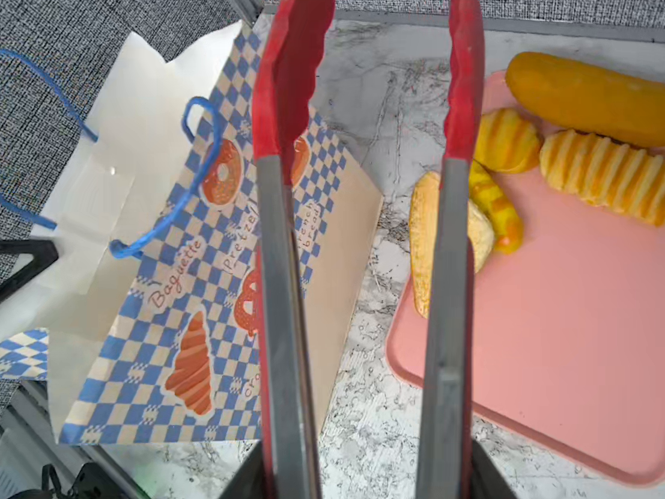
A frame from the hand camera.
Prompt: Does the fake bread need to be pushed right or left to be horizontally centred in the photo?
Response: left

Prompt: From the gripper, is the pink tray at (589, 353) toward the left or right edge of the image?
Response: right

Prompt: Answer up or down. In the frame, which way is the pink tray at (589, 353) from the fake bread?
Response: down

